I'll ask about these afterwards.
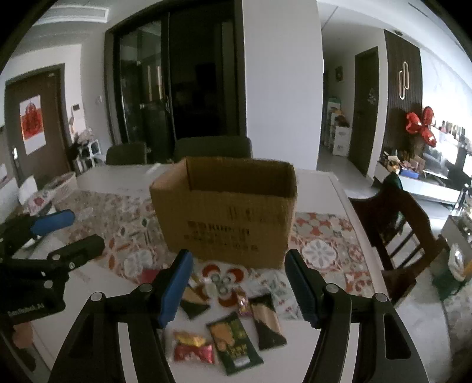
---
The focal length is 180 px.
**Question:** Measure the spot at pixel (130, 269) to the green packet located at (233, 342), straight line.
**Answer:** 9.6 inches

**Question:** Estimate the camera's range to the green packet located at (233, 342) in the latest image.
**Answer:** 7.5 inches

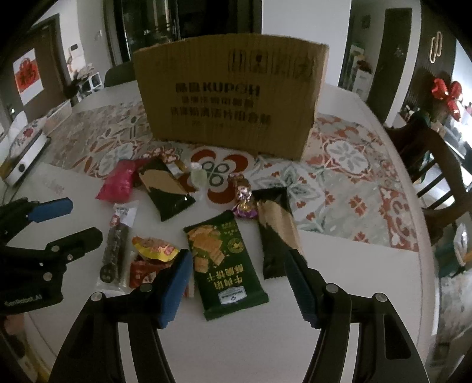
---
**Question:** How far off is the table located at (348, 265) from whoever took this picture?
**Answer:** 5.7 inches

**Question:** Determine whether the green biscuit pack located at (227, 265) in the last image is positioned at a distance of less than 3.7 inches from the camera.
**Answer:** nope

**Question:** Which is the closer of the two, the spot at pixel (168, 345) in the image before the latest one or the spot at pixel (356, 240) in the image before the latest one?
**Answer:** the spot at pixel (168, 345) in the image before the latest one

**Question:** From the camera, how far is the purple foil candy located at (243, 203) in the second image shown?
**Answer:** 6.8 inches

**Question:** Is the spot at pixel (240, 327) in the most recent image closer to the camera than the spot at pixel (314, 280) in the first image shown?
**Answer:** nope

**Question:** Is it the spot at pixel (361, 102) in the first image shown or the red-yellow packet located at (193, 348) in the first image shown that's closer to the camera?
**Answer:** the red-yellow packet located at (193, 348) in the first image shown

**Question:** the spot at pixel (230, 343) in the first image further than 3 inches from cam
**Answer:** yep

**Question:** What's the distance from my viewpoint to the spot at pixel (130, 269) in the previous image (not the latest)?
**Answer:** 11.9 inches

